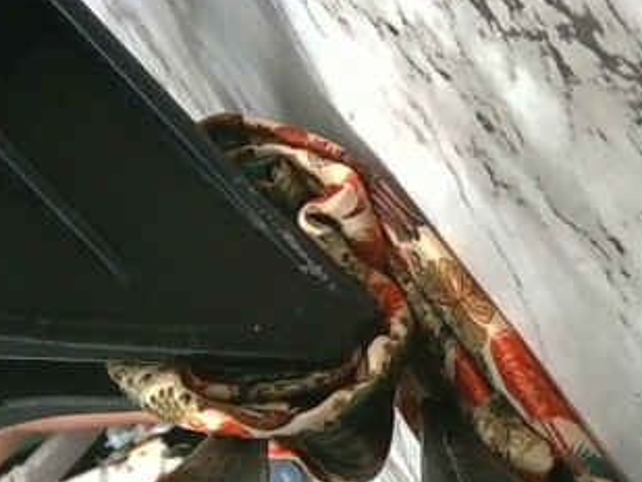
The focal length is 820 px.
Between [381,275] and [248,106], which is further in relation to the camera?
[248,106]

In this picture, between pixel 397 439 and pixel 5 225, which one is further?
pixel 397 439

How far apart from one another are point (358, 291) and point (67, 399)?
71 mm

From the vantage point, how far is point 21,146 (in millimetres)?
132

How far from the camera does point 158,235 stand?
127 mm

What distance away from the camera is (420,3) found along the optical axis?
0.310 ft

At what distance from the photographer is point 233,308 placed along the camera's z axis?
122 millimetres

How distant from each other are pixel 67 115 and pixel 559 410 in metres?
0.09

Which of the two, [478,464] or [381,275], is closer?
[478,464]

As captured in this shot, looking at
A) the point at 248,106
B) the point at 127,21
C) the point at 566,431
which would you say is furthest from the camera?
the point at 127,21

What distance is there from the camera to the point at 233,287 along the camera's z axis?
0.12 meters

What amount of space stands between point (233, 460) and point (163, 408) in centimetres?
1.9

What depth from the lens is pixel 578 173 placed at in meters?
0.08

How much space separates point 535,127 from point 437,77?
0.062ft

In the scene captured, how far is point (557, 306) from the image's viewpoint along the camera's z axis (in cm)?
9.5

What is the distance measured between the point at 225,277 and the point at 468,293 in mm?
36

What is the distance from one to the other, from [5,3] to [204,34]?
0.07m

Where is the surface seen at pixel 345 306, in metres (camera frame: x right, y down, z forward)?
(0.004, 0.010, 0.121)

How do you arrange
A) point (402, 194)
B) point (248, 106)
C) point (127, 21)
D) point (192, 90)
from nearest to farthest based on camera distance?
point (402, 194), point (248, 106), point (192, 90), point (127, 21)

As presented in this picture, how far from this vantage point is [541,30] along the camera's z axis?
0.07 metres

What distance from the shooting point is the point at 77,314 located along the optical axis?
0.12 m

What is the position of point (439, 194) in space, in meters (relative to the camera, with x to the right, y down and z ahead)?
(0.016, -0.006, 0.113)

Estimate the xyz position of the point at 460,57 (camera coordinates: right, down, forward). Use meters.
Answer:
(0.015, -0.020, 0.091)
